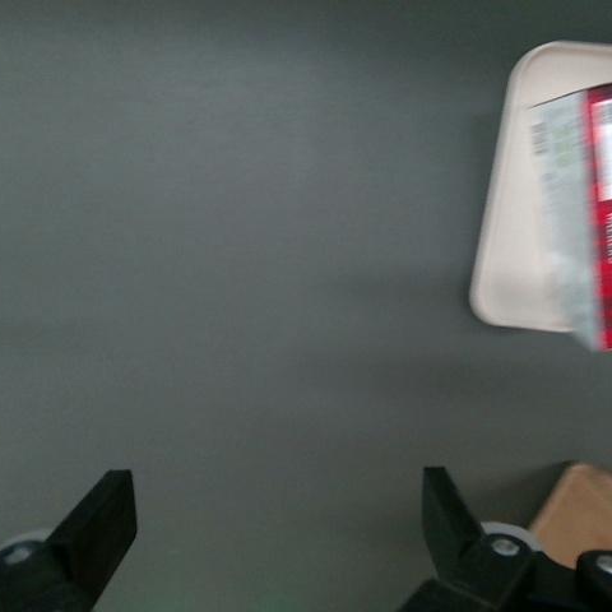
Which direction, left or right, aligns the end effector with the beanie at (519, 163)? No beanie visible
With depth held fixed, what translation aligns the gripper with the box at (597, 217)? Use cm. right: 23.7, up: 8.9
